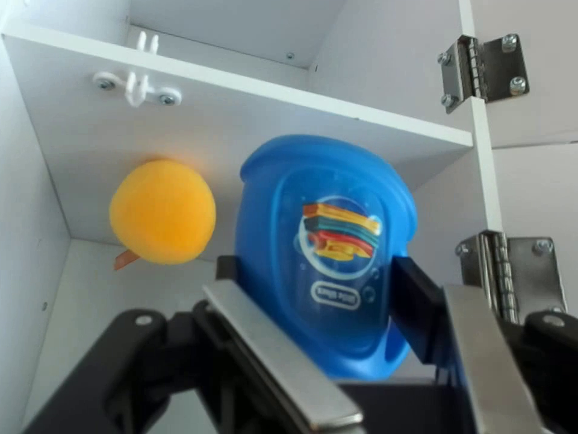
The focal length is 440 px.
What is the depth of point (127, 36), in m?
0.544
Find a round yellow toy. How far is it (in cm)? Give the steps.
Location: (164, 210)
Edges: (139, 257), (191, 165)
Apparent span = √((191 - 139)² + (257 - 165)²) = 106 px
True span ≈ 6.5 cm
Distance = focal length · true span / apparent span = 440 · 6.5 / 106 = 27.0 cm
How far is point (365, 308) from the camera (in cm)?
14.1
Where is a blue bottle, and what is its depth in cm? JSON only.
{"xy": [328, 240], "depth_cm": 14.4}
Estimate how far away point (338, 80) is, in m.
0.472
